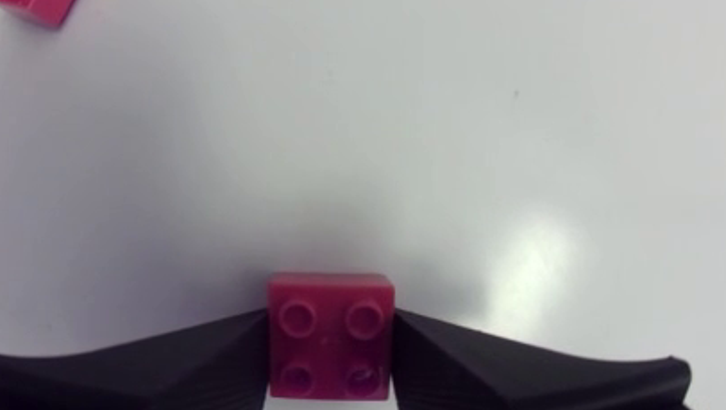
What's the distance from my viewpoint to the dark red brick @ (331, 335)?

The depth is 9.2cm.

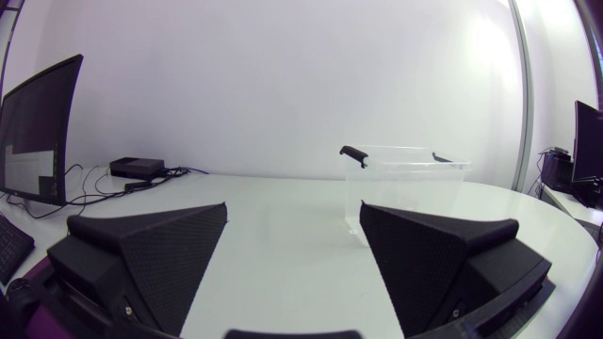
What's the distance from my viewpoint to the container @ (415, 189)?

The depth is 34.9cm.

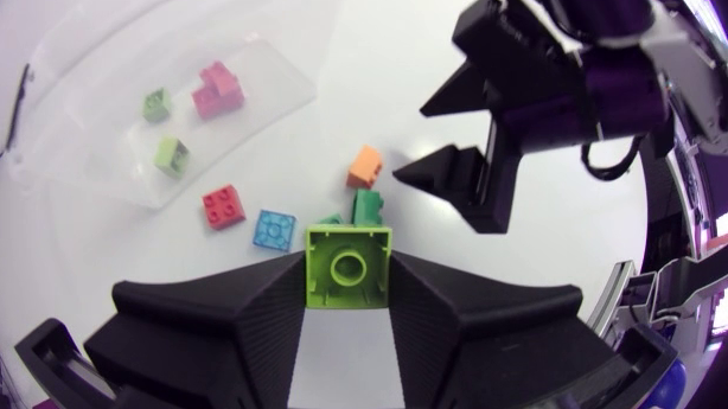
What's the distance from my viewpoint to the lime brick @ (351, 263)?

The depth is 9.9cm.

